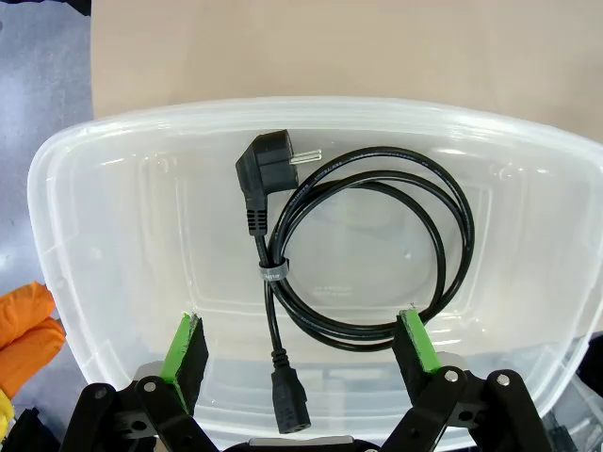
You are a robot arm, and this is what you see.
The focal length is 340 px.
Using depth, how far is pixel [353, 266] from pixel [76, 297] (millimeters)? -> 197 mm.
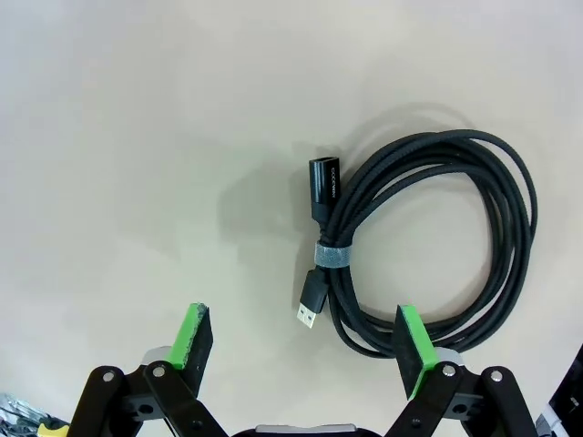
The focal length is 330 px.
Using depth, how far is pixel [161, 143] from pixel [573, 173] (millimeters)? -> 262 mm.
